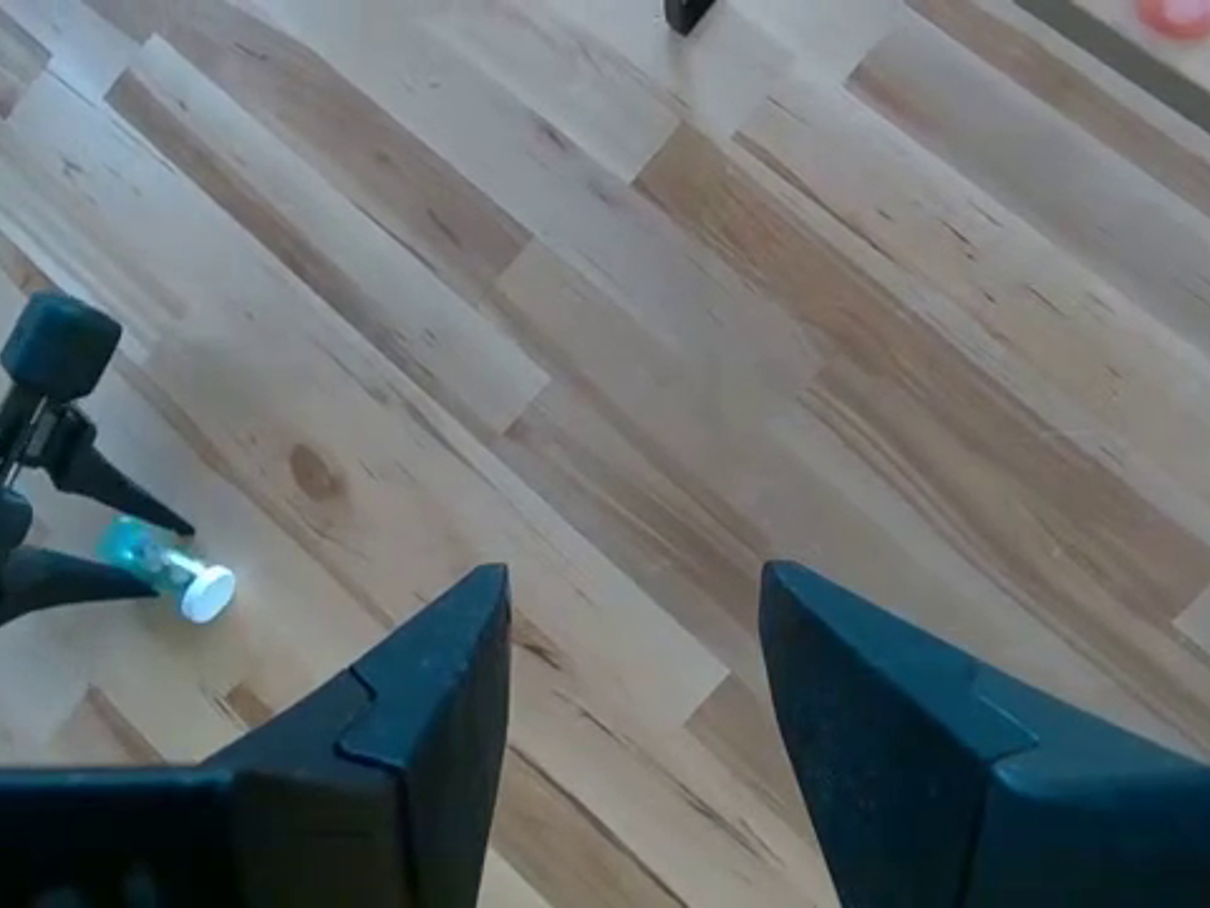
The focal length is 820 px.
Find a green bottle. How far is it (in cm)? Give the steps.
Location: (165, 568)
Edges: (105, 529), (225, 604)
Apparent size = sqrt((225 - 105)^2 + (604 - 529)^2) = 142 px
Real size: about 6.2 cm
Depth = focal length * real size / apparent size = 820 * 6.2 / 142 = 35.8 cm
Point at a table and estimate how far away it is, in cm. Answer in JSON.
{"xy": [807, 356], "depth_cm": 35.6}
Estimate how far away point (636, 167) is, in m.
0.37
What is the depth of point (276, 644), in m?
0.39
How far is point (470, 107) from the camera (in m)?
0.38
